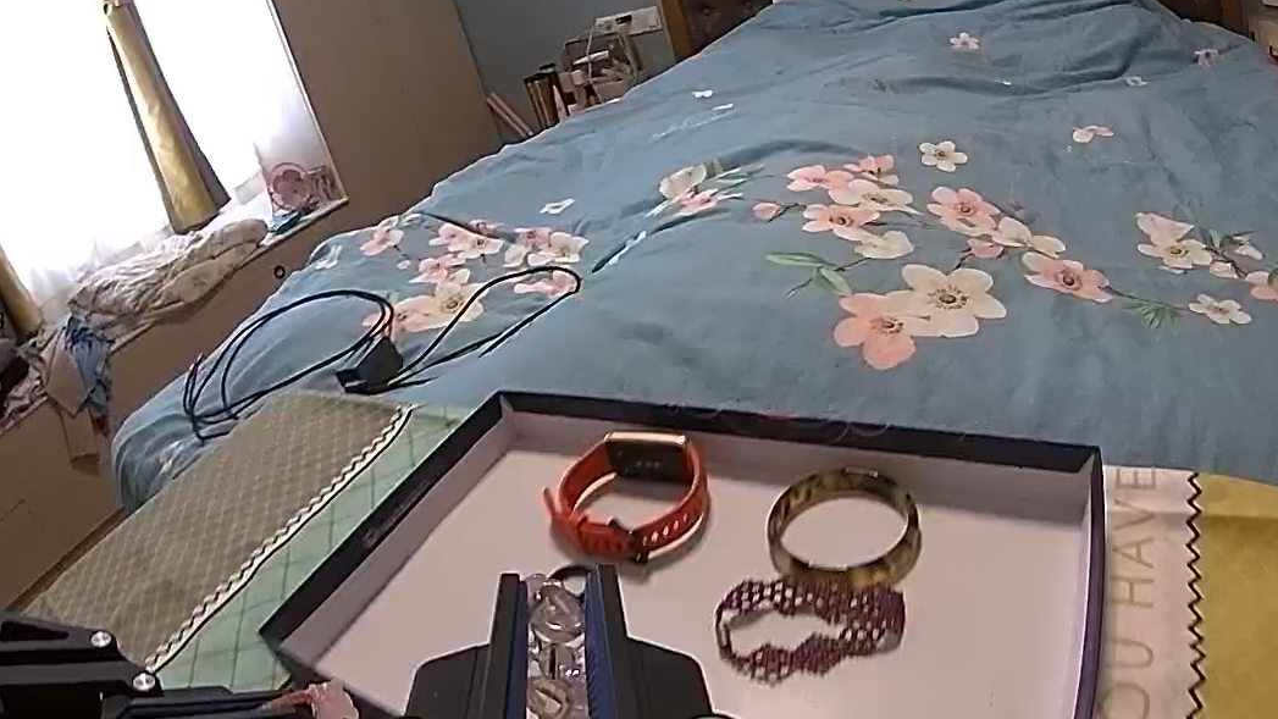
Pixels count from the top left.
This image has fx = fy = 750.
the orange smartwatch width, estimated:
0.067 meters
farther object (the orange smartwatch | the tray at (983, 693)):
the orange smartwatch
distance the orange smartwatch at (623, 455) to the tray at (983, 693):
0.193 meters
